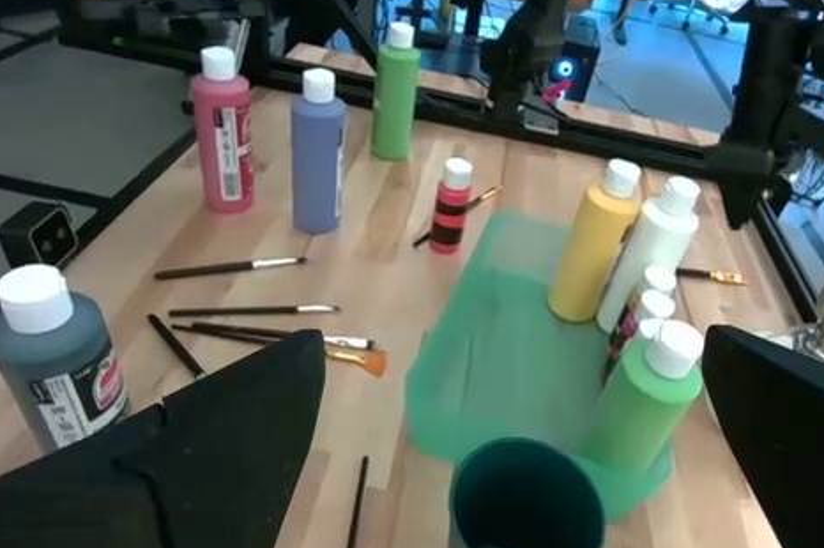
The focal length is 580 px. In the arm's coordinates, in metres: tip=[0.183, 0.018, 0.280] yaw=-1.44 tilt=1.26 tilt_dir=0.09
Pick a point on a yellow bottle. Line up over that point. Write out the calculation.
Yellow bottle: at (609, 204)
Going straight down, the gripper lands: below the picture
Error right in the picture ≈ 0.124 m
Error up in the picture ≈ 0.326 m
Picture right, in the arm's axes = (cos(yaw), sin(yaw)) = (cos(-1.44), sin(-1.44)) = (0.130, -0.991)
Picture up, in the arm's axes = (-sin(yaw), cos(yaw)) = (0.991, 0.130)
Move = error right × picture right + error up × picture up = 0.124 × (0.130, -0.991) + 0.326 × (0.991, 0.130) = (0.339, -0.081) m
Target = tip + move = (0.183, 0.018) + (0.339, -0.081) = (0.522, -0.063) m
Distance to move = √(0.339² + (-0.081)²) = 0.349 m
Lined up already (within 0.02 m)? 0.349 ≥ 0.02, so no
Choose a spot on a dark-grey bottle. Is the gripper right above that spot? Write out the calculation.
Dark-grey bottle: at (59, 352)
Going straight down, the gripper lands: below the picture
Error right in the picture ≈ -0.198 m
Error up in the picture ≈ 0.116 m
Picture right, in the arm's axes = (cos(yaw), sin(yaw)) = (cos(-1.44), sin(-1.44)) = (0.130, -0.991)
Picture up, in the arm's axes = (-sin(yaw), cos(yaw)) = (0.991, 0.130)
Move = error right × picture right + error up × picture up = -0.198 × (0.130, -0.991) + 0.116 × (0.991, 0.130) = (0.089, 0.211) m
Target = tip + move = (0.183, 0.018) + (0.089, 0.211) = (0.272, 0.229) m
Distance to move = √(0.089² + 0.211²) = 0.229 m
Lined up (within 0.02 m)? 0.229 ≥ 0.02, so no
